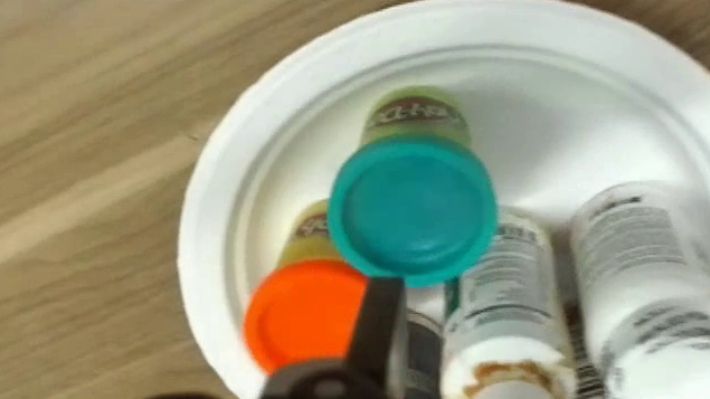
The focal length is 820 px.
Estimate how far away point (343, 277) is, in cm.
25.6
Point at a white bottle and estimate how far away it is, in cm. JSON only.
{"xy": [641, 229], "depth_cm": 27.2}
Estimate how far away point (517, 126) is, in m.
0.288
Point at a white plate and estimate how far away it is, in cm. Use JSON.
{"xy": [596, 108], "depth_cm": 28.5}
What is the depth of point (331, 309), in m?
0.263
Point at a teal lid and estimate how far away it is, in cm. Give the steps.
Pixel: (412, 215)
Edges: (328, 210), (497, 210)
Apparent size = 497 - 328 = 169 px
Actual size ≈ 4.8 cm
Distance = focal length * actual size / apparent size = 820 * 4.8 / 169 = 23.3 cm
